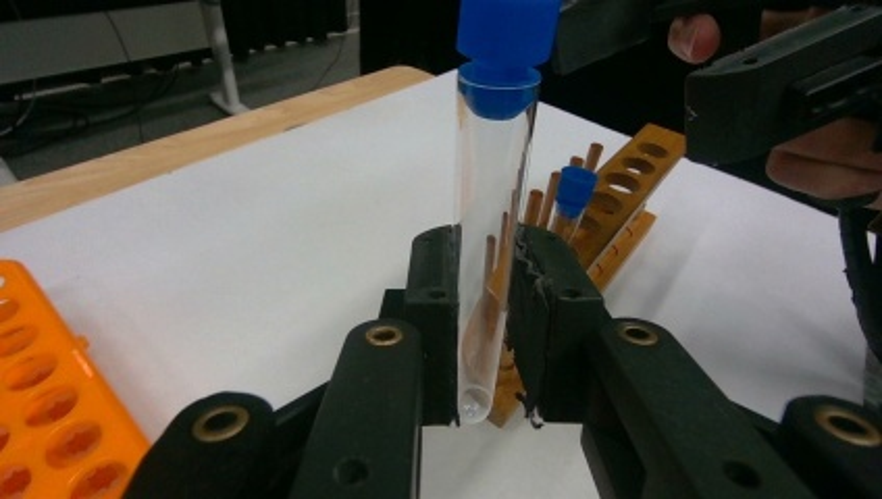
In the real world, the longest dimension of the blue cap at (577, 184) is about 2 cm.
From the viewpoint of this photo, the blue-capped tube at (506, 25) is 6 cm away.
